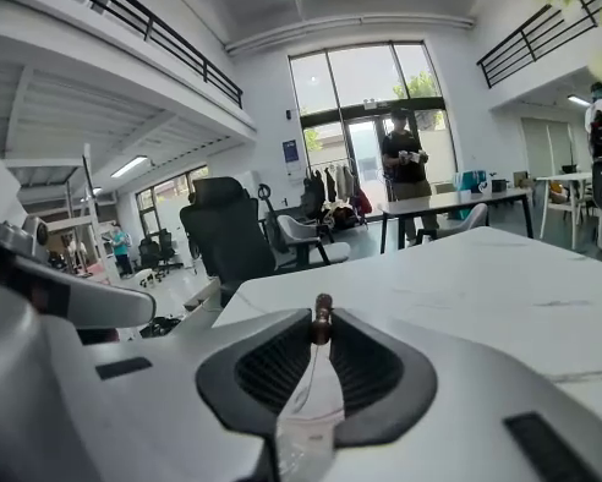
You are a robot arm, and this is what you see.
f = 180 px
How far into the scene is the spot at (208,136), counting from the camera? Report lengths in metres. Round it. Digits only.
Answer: 3.4
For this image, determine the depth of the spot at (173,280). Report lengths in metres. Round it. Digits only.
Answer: 3.7
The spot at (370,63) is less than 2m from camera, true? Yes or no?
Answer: no
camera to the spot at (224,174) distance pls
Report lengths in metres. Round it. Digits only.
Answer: 4.1
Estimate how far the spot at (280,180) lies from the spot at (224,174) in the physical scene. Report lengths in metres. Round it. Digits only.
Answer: 1.4
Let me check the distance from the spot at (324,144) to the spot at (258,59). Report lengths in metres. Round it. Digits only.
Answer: 2.8
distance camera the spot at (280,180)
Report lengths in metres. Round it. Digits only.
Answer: 3.9
